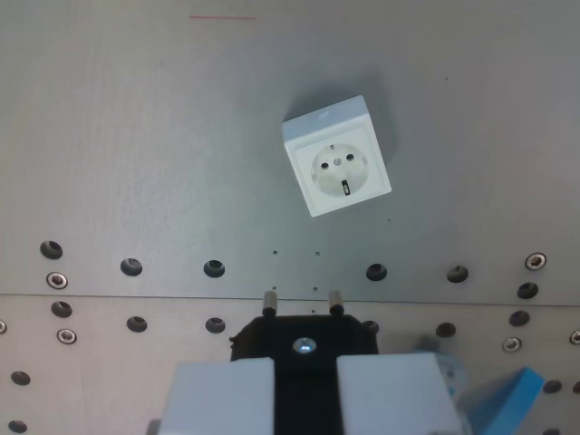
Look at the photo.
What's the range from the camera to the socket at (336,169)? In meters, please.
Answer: 0.395 meters
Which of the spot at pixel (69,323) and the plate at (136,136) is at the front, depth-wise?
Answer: the plate at (136,136)
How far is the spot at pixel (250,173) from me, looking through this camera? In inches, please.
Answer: 16.9 inches
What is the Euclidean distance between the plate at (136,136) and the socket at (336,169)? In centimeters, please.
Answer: 15.3 centimeters
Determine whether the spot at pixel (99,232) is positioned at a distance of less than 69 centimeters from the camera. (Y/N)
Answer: Y
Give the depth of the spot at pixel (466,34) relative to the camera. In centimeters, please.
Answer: 38.6 centimeters
